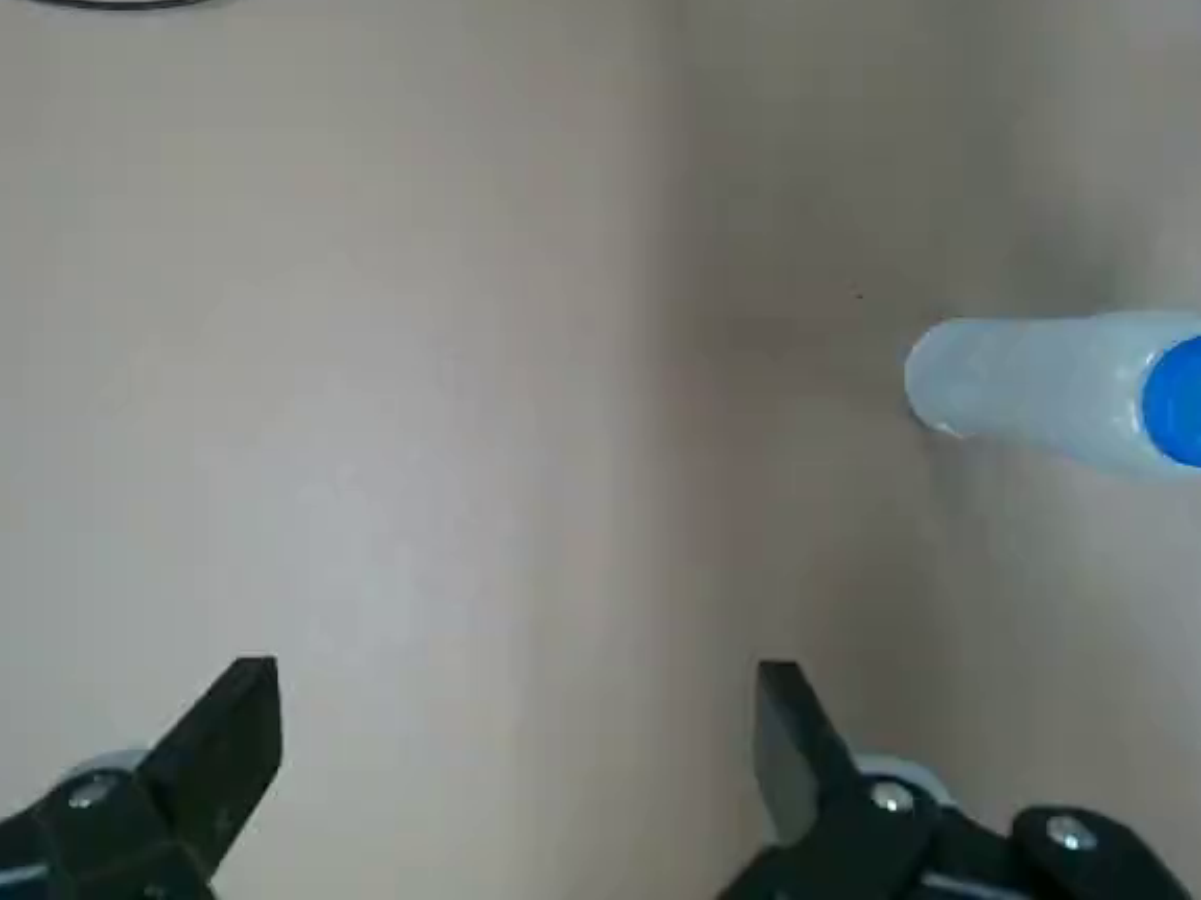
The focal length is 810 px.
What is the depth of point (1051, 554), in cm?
61.3
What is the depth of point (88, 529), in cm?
59.7
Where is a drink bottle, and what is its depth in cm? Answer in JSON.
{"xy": [1074, 393], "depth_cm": 40.9}
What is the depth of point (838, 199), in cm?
58.9
